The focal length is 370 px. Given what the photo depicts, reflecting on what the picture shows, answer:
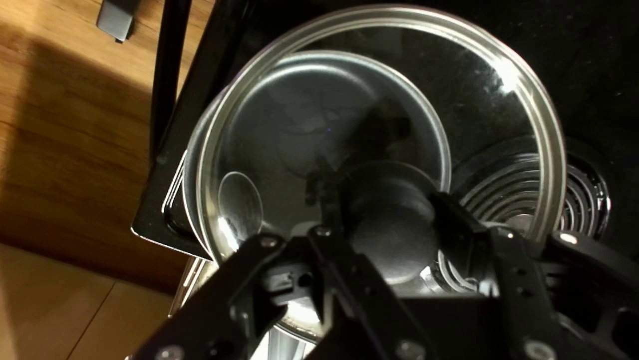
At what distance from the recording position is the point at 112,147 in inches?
48.21

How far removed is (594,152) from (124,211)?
136.8cm

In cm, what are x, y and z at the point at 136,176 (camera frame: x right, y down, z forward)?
(-64.1, -1.4, 127.2)

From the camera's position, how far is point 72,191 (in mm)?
1266

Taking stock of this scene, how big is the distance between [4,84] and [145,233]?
44.24 inches

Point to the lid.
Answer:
(479, 90)

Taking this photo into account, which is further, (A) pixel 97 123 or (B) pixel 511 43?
(A) pixel 97 123

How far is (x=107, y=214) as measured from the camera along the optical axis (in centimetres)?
131.3

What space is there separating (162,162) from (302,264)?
273mm

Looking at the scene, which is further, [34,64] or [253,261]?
[34,64]

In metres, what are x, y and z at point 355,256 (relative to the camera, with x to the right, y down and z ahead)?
(0.010, 0.022, 0.104)

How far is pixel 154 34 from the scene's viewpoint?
109.8 cm

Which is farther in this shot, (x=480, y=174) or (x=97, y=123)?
(x=97, y=123)

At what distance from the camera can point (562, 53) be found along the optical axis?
0.357 meters

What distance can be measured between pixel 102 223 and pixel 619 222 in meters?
1.452

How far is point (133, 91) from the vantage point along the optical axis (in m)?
1.160

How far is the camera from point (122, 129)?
1.206m

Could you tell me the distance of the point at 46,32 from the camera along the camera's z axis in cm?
106.6
